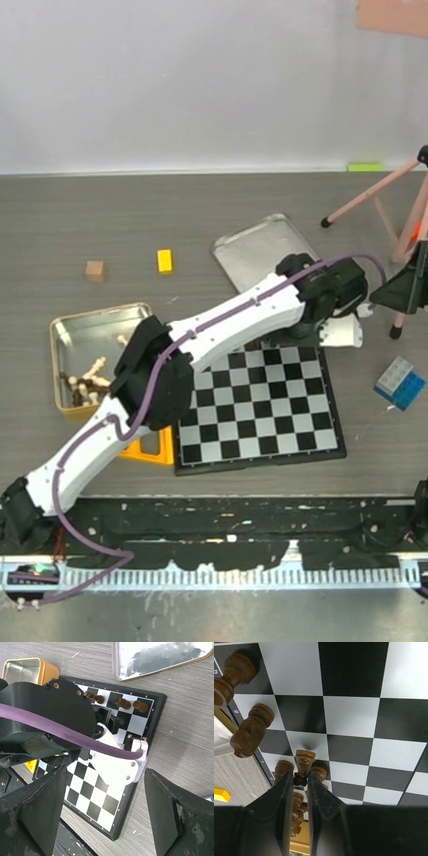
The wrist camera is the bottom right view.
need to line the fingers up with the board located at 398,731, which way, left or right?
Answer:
right
